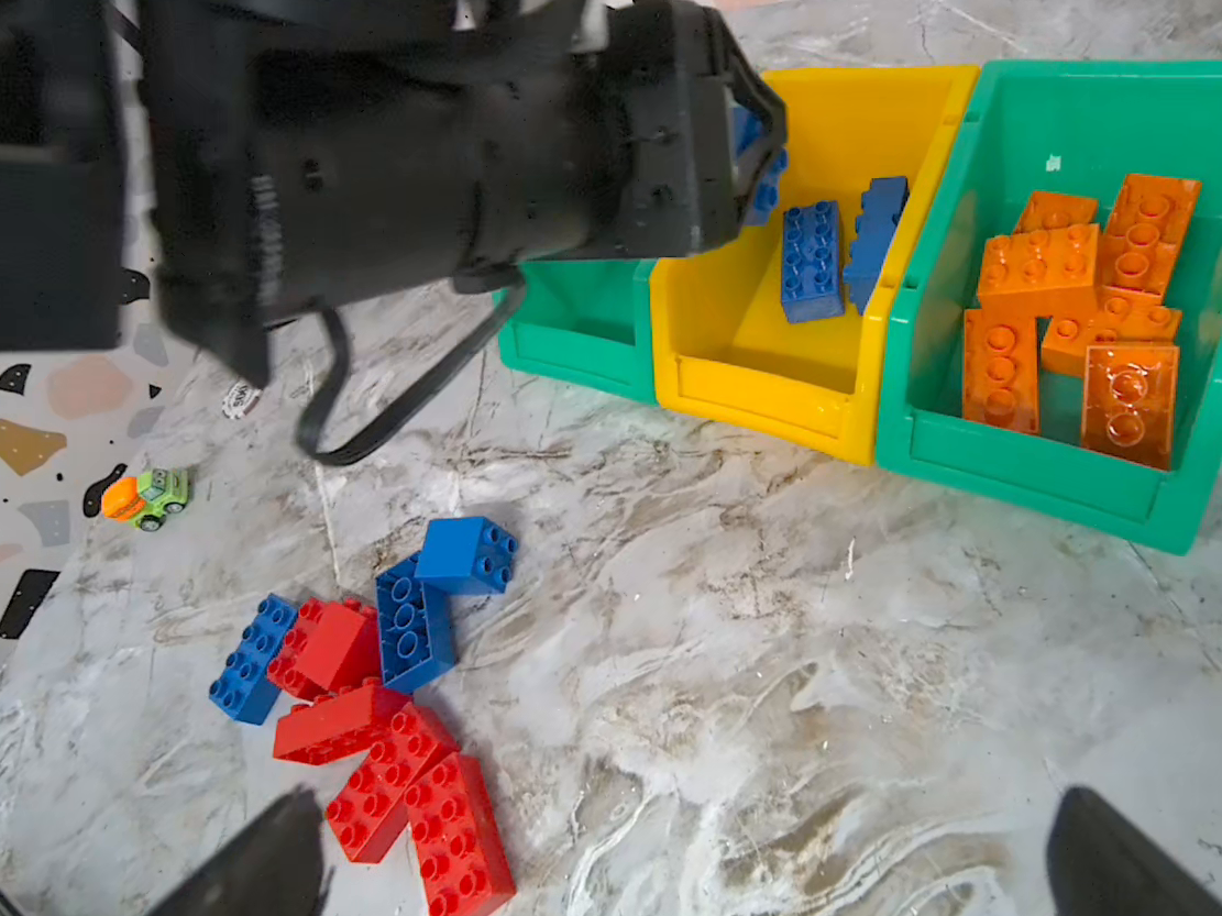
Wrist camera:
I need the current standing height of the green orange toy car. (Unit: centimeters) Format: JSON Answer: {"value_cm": 3.4}
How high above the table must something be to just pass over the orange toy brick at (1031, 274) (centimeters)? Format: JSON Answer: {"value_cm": 4.9}
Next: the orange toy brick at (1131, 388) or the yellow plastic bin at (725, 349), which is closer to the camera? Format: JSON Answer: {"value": "orange toy brick"}
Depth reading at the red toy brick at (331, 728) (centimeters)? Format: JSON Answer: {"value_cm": 38.1}
